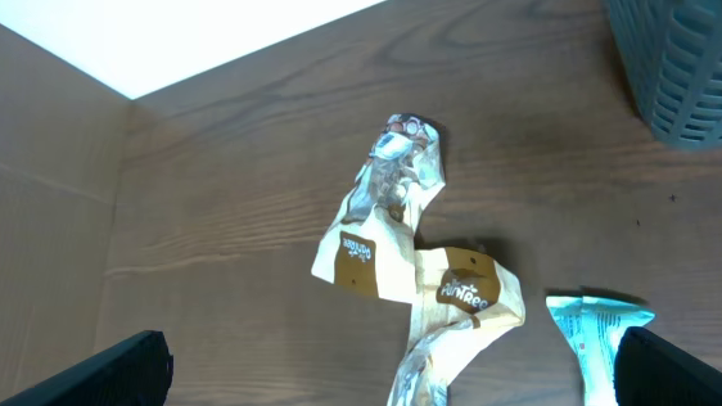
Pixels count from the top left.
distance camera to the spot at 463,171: 486 millimetres
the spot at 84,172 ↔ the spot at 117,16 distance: 263 millimetres
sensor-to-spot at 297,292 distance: 532 millimetres
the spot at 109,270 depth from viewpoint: 697 millimetres
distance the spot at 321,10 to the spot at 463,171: 343 millimetres
